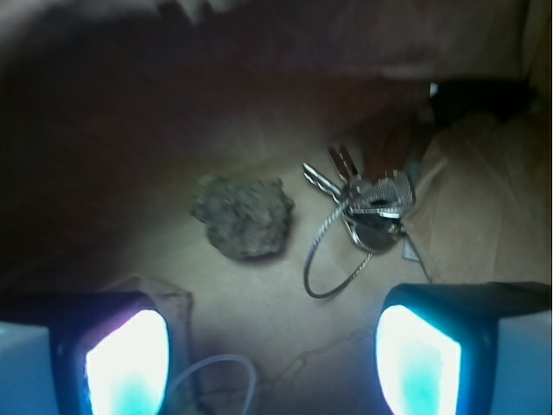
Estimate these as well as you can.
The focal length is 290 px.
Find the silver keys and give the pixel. column 373, row 201
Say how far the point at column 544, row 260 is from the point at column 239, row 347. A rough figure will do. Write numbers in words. thirteen centimetres
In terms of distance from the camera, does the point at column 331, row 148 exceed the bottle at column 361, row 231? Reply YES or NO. can't see any bottle
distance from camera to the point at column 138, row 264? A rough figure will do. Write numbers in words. twelve centimetres
